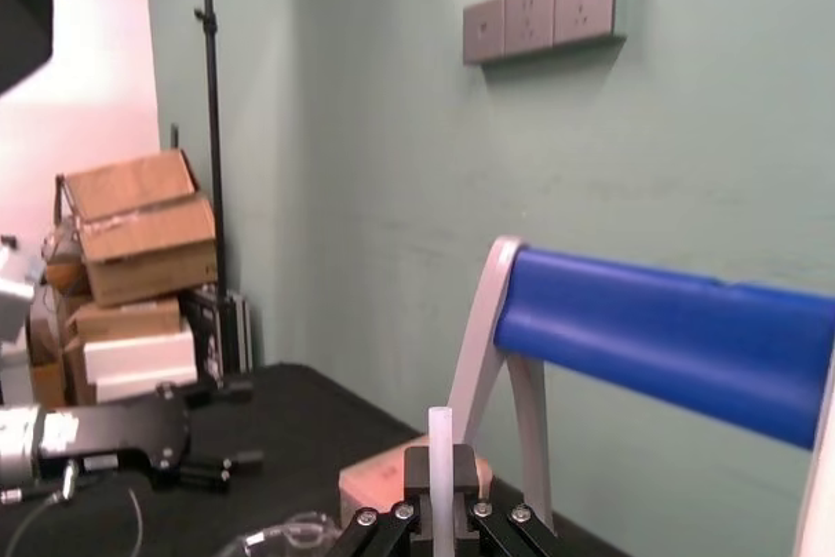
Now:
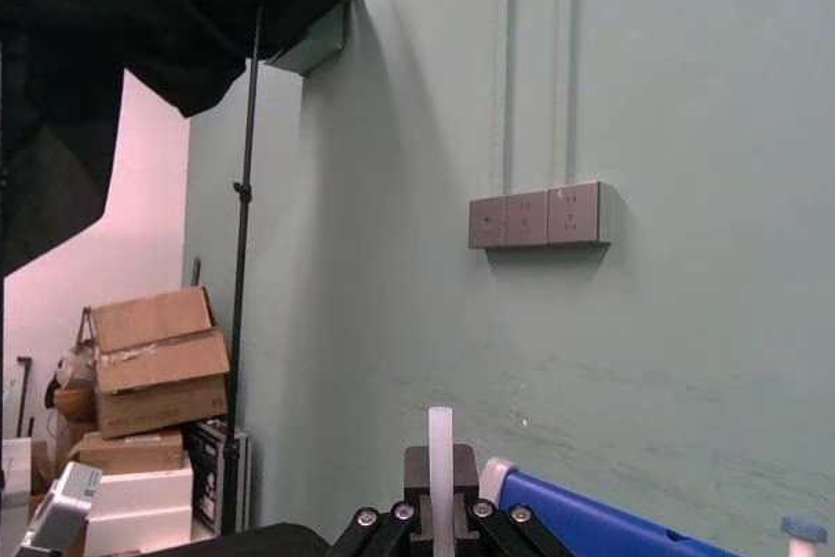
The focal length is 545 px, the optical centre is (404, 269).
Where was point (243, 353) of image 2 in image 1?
[228, 215]
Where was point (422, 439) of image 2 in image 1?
[419, 280]
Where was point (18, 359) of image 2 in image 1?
[2, 238]
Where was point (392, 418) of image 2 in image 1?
[387, 263]
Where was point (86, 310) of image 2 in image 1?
[59, 179]
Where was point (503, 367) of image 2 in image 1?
[503, 194]
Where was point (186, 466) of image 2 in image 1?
[186, 330]
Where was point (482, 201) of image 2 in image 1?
[478, 6]
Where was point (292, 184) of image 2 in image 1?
[264, 23]
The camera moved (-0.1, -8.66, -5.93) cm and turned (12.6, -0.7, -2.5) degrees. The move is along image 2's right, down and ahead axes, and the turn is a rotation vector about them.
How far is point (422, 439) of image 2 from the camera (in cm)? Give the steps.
In image 1: (419, 280)
Lens distortion: small
With the camera's turn undone = (419, 280) rotated by (-12.6, 0.7, 2.5) degrees = (423, 403)
Disparity in y = 403 - 439 = -36 px
Pixels from centre = 403 - 269 = 134 px
Depth = (focal length * move down - pixels from centre * move ahead) / disparity = (545 * (-8.66) - 134 * (-5.93)) / (-36) = (-4719.7 - (-794.62)) / (-36) = -3925.08 / (-36) = 109.0 cm
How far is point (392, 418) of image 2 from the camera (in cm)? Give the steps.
In image 1: (387, 263)
Lens distortion: small
With the camera's turn undone = (387, 263) rotated by (-12.6, 0.7, 2.5) degrees = (391, 384)
Disparity in y = 384 - 418 = -34 px
Pixels from centre = 384 - 269 = 115 px
Depth = (focal length * move down - pixels from centre * move ahead) / disparity = (545 * (-8.66) - 115 * (-5.93)) / (-34) = (-4719.7 - (-681.95)) / (-34) = -4037.75 / (-34) = 118.8 cm
